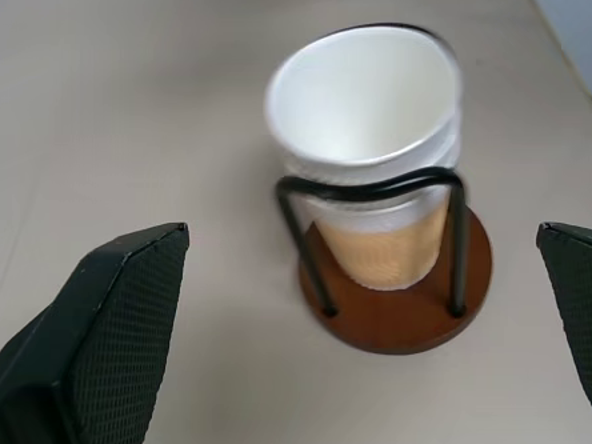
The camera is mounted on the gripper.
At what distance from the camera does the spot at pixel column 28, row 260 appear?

Approximately 348 millimeters.

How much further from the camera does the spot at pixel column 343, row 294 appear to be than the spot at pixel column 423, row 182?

Approximately 100 millimeters.

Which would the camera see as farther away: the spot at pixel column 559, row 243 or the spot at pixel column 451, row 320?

It's the spot at pixel column 451, row 320.

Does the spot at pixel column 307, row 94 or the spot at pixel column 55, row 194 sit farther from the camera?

The spot at pixel column 55, row 194 is further.

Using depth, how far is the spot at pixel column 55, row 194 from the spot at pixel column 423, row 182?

They're about 295 millimeters apart.

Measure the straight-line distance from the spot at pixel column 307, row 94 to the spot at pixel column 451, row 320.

Estimated: 130 millimeters.

